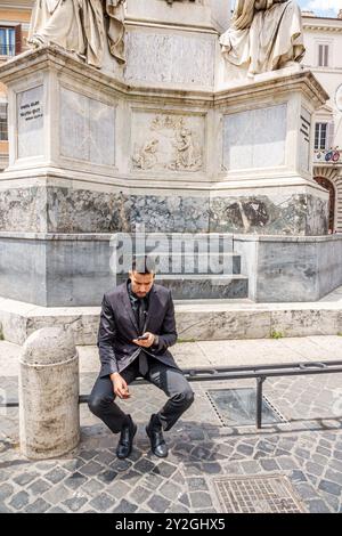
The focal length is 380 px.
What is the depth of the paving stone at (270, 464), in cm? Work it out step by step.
Opposite edges: (260, 464), (278, 464)
True span ≈ 13.1 cm
Apparent span = 278 - 260 = 18 px
Distance from the camera = focal length * true span / apparent span = 380 * 13.1 / 18 = 276.6 cm
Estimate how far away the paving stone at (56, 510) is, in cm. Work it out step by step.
Opposite edges: (47, 511), (66, 512)
True span ≈ 11.4 cm
Apparent span = sqrt((66 - 47)^2 + (512 - 511)^2) = 19 px
Distance from the camera = focal length * true span / apparent span = 380 * 11.4 / 19 = 228.0 cm
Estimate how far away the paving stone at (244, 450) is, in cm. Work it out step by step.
Opposite edges: (236, 449), (253, 449)
True span ≈ 13.4 cm
Apparent span = 253 - 236 = 17 px
Distance from the camera = focal length * true span / apparent span = 380 * 13.4 / 17 = 299.5 cm
